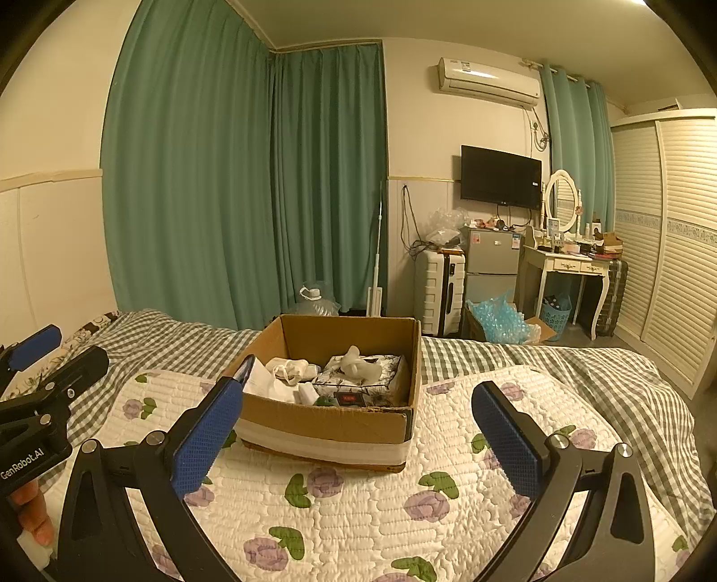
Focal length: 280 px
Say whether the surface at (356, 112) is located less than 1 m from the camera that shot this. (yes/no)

No.

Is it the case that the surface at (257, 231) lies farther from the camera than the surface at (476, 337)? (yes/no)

Yes.

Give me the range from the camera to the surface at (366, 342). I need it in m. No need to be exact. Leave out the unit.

0.4

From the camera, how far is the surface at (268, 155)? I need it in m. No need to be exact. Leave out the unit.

1.9

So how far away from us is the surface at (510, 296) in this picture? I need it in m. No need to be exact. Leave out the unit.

1.7

